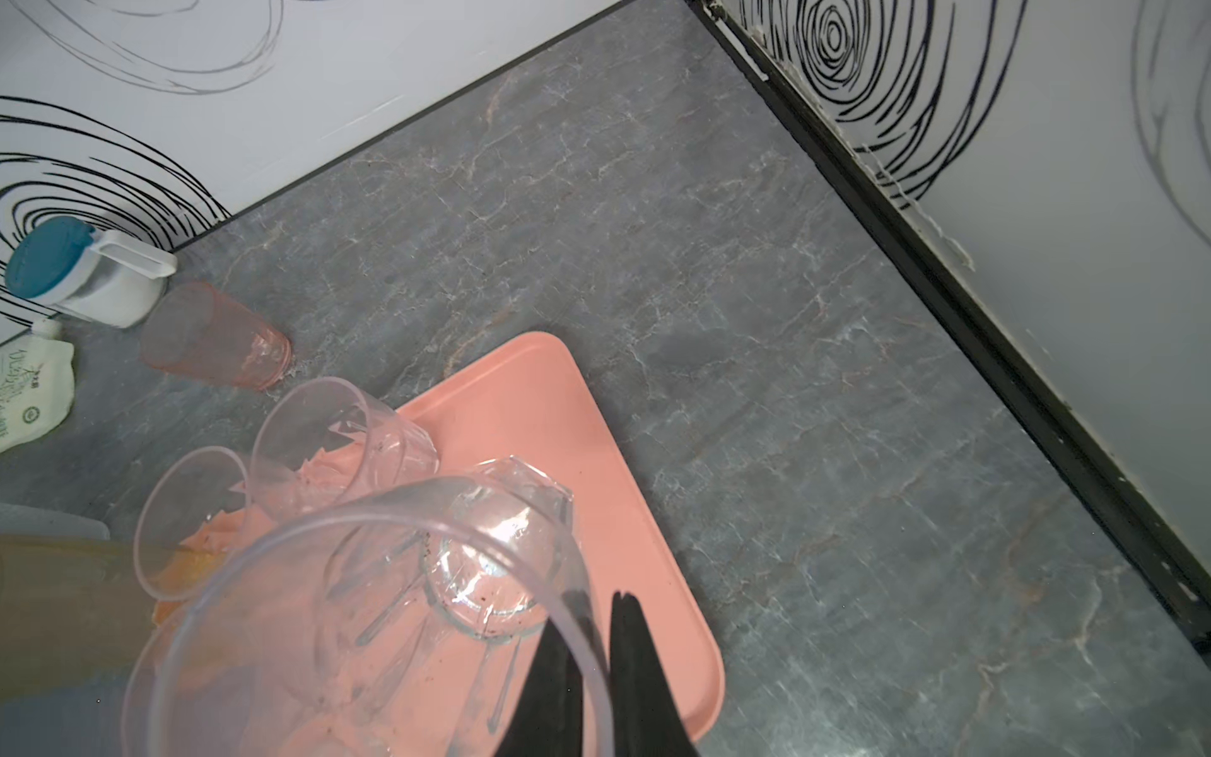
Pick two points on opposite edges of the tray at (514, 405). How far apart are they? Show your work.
True span ≈ 26.7 cm
Edges: (471, 364), (723, 696)
Span in pixels = √((723 - 471)² + (696 - 364)²) = 417 px
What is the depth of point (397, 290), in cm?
40.3
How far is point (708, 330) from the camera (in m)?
0.319
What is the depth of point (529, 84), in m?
0.452
